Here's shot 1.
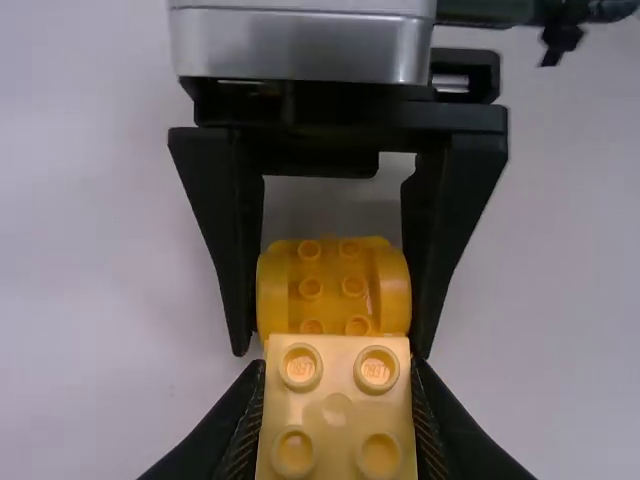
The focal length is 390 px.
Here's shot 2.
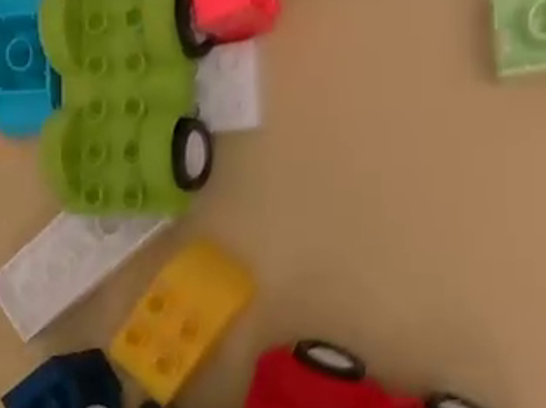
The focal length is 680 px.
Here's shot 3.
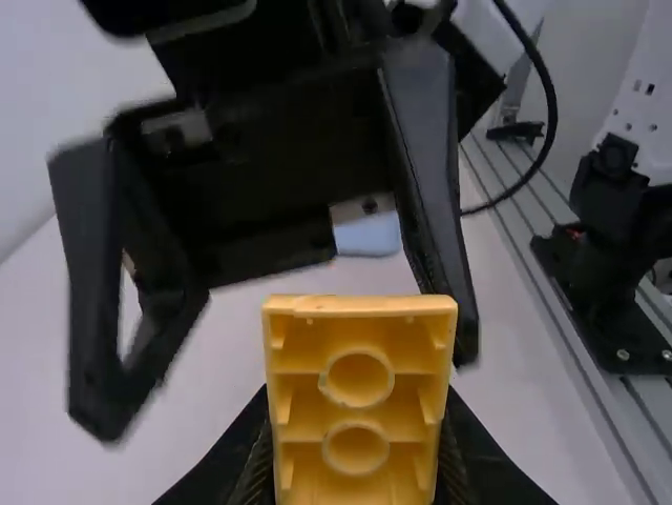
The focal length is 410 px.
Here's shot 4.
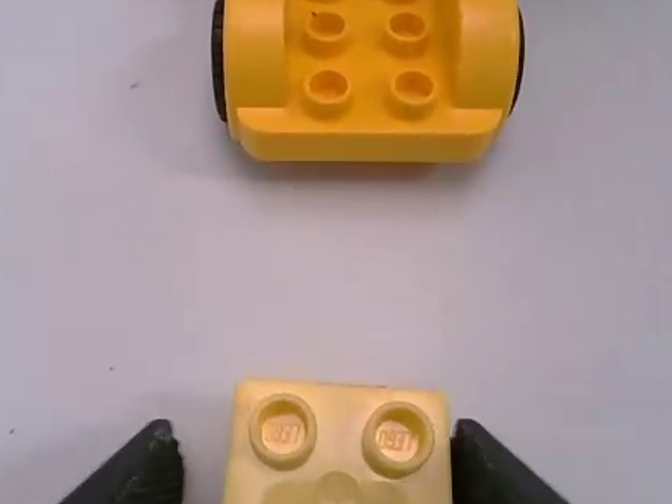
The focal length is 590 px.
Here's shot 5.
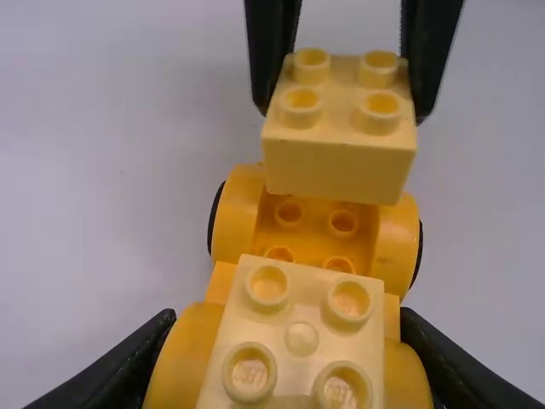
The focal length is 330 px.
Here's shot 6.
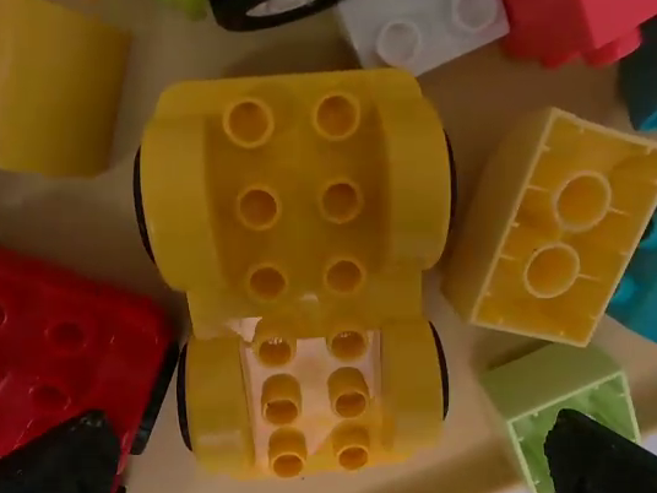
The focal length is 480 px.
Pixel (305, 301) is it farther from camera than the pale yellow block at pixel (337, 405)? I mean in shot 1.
yes
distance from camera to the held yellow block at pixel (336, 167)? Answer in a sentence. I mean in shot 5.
Measured from the camera, the held yellow block at pixel (336, 167) is 2.9 in away.
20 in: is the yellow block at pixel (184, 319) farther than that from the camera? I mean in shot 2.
no
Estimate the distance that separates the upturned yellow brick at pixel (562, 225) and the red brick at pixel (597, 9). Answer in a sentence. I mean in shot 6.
The upturned yellow brick at pixel (562, 225) and the red brick at pixel (597, 9) are 1.7 in apart.
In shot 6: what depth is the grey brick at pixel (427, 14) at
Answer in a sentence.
The distance between the lens and the grey brick at pixel (427, 14) is 3.9 in.
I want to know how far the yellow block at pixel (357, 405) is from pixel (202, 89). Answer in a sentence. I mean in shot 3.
The direct distance between the yellow block at pixel (357, 405) and pixel (202, 89) works out to 4.1 in.
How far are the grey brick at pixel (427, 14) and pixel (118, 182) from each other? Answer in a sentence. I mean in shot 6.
The Euclidean distance from the grey brick at pixel (427, 14) to pixel (118, 182) measures 3.1 in.
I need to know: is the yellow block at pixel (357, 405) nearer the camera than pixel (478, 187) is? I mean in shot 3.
yes
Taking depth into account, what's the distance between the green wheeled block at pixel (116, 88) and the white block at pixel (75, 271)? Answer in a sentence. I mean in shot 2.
The 3D distance between the green wheeled block at pixel (116, 88) and the white block at pixel (75, 271) comes to 3.0 in.
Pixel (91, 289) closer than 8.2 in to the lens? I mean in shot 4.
yes
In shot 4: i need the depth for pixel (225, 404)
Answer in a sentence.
The estimated depth of pixel (225, 404) from the camera is 4.2 in.
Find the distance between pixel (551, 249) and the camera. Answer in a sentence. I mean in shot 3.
The estimated depth of pixel (551, 249) from the camera is 19.9 in.
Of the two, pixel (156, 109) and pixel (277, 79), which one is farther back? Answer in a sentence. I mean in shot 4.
Comparing how far pixel (156, 109) and pixel (277, 79) are from the camera, the farther is pixel (156, 109).
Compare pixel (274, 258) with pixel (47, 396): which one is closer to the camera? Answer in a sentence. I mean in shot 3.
Looking at pixel (274, 258) and pixel (47, 396), what sits nearer the lens is pixel (274, 258).
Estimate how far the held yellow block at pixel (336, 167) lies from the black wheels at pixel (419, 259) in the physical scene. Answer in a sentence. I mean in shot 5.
A straight line from the black wheels at pixel (419, 259) to the held yellow block at pixel (336, 167) would be 1.7 in long.
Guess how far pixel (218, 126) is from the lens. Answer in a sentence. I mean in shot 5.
Along the camera's viewing axis, pixel (218, 126) is 6.4 in out.
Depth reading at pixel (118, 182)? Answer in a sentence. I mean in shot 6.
The z-distance from the camera to pixel (118, 182) is 4.4 in.
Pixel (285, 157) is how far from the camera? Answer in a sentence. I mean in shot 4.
The camera's distance to pixel (285, 157) comes out to 4.5 in.
